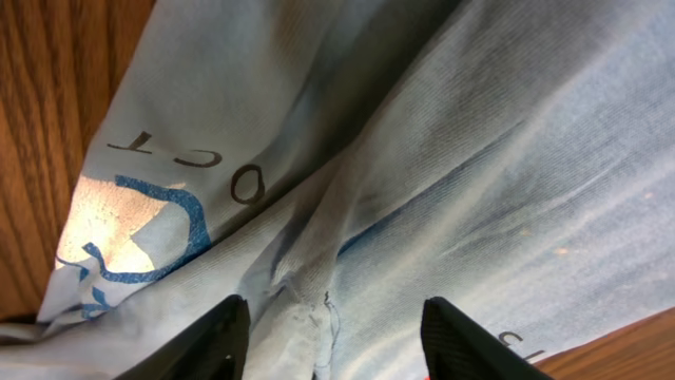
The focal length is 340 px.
[request] Are you pointing at the cloth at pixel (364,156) closely enough that the miss is under 2 inches?
A) Yes
B) No
[reply] A
[request] Along the line the hand is pointing, how far ahead of the fingertips does the cloth lie?
A) 1.5 inches
B) 3.1 inches
C) 0.8 inches
[reply] C
